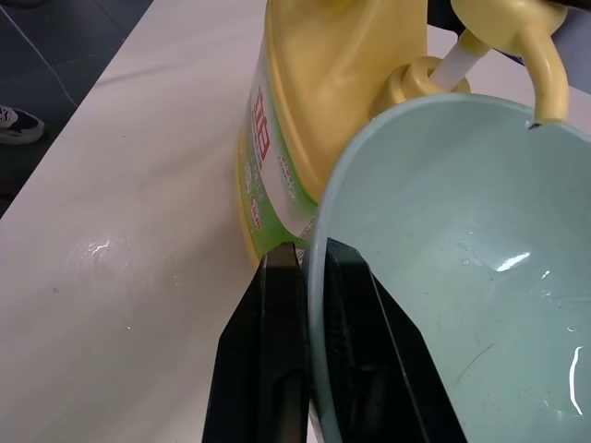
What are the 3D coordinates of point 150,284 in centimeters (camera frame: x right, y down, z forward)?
(-9.0, 4.1, 23.3)

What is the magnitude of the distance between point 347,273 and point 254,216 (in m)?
0.142

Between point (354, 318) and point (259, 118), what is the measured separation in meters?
0.143

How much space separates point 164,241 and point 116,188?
0.178 ft

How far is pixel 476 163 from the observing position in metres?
0.126

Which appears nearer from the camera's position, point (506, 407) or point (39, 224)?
point (506, 407)

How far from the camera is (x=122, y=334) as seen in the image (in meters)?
0.215

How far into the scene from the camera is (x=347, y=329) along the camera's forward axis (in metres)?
0.063

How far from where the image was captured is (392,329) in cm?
6.5

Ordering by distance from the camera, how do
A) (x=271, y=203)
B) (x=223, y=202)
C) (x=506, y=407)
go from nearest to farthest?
(x=506, y=407)
(x=271, y=203)
(x=223, y=202)

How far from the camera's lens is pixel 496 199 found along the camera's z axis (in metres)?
0.134

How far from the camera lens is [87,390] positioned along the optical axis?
0.651ft

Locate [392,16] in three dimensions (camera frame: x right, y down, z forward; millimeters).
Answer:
(41, -81, 143)

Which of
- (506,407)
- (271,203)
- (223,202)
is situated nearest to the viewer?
(506,407)

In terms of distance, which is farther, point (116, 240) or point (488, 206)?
point (116, 240)

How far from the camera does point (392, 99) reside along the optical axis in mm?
130

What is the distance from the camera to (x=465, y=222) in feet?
0.446

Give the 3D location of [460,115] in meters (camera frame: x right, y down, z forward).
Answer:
(0.050, -0.031, 0.107)

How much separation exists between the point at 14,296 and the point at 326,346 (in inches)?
8.67

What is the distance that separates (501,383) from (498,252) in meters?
0.047

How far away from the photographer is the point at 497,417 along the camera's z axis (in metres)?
0.125

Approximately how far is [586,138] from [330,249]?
3.79 inches

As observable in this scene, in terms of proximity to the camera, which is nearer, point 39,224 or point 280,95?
point 280,95
